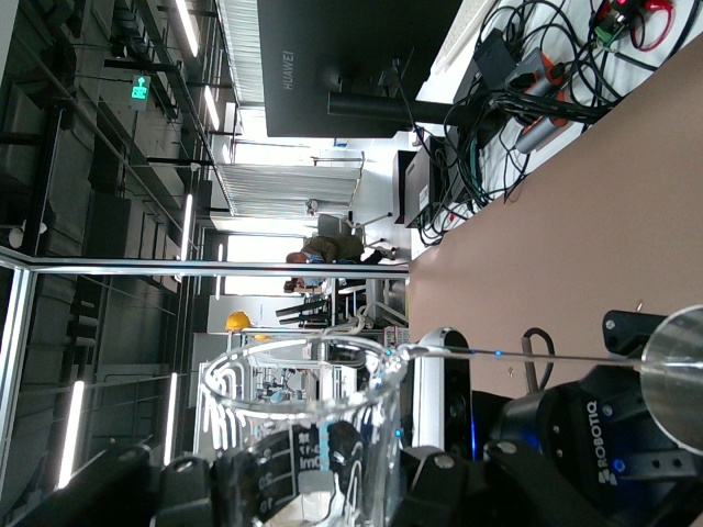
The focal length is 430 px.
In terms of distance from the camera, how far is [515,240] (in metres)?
0.726

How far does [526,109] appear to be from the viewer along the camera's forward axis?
58.6 cm

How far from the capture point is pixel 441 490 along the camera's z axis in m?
0.096

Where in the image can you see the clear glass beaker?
(302, 424)

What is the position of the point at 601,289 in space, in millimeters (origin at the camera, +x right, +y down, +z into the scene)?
(303, 30, 518)

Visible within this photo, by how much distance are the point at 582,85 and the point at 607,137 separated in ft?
0.343

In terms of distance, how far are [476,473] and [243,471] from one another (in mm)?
57

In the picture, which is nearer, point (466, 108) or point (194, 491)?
point (194, 491)

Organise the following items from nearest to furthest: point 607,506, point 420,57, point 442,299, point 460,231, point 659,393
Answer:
point 659,393, point 607,506, point 420,57, point 460,231, point 442,299

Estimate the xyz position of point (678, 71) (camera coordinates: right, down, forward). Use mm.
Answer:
(318, -190, 413)

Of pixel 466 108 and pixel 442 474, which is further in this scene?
pixel 466 108

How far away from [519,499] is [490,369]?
0.759m

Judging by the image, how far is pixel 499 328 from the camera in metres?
0.774

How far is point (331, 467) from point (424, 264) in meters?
1.130

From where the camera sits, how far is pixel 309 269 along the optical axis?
1.326 metres

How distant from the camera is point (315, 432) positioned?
97mm

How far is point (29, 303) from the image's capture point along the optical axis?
3.955ft

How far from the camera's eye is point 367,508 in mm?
88
